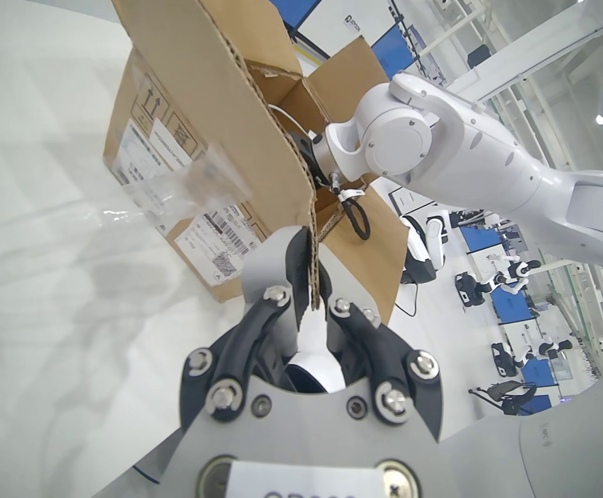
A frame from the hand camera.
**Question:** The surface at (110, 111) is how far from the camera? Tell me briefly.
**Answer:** The z-distance from the camera to the surface at (110, 111) is 28.9 cm.

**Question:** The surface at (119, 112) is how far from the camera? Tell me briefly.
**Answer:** The z-distance from the camera to the surface at (119, 112) is 20.6 cm.

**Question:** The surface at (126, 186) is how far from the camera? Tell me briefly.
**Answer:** The z-distance from the camera to the surface at (126, 186) is 26.7 cm.

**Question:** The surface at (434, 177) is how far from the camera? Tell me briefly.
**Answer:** The z-distance from the camera to the surface at (434, 177) is 26.7 cm.

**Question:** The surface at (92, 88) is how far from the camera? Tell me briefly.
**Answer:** The z-distance from the camera to the surface at (92, 88) is 28.1 cm.

